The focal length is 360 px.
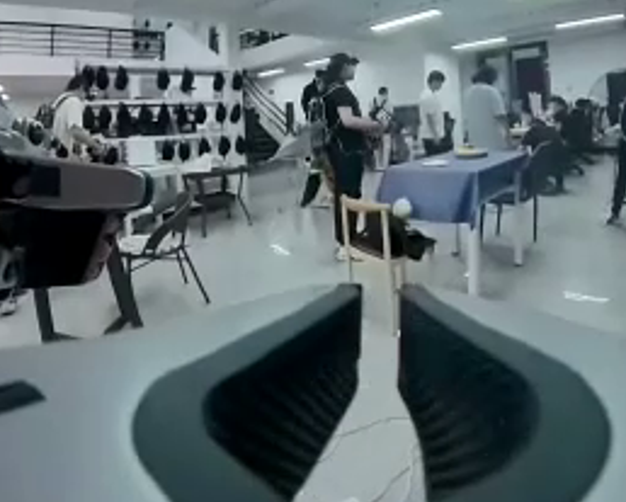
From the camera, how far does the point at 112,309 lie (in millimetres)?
2416

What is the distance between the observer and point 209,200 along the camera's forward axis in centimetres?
422.5

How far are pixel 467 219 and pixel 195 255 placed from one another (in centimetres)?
238.1

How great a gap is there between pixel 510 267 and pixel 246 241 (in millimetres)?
2306

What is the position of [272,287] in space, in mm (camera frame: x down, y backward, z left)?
(246, -2592, 267)

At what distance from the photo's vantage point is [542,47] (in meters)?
3.426

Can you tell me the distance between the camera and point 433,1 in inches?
137.61

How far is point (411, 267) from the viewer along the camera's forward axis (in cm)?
258.3

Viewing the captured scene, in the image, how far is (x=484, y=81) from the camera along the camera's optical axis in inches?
125.99

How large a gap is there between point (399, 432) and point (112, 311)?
1871mm

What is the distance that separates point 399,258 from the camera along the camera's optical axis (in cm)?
178.7

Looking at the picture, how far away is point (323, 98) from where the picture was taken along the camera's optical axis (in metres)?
2.500

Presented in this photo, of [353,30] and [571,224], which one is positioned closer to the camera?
[571,224]

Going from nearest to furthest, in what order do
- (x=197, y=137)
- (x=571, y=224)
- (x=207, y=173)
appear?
(x=571, y=224) → (x=207, y=173) → (x=197, y=137)

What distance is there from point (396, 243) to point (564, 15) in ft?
13.085

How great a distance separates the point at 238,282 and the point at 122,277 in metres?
0.963

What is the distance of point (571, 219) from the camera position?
9.501ft

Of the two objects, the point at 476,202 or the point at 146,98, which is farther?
the point at 146,98

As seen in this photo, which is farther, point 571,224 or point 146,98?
point 146,98

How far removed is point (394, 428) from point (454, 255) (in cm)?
160.0

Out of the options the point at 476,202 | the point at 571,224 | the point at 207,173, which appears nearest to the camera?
the point at 476,202

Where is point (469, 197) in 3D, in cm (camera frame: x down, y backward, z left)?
(-22.2, -163.4, -73.4)

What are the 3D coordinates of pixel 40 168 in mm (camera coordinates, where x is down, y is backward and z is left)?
(-37, -200, 165)
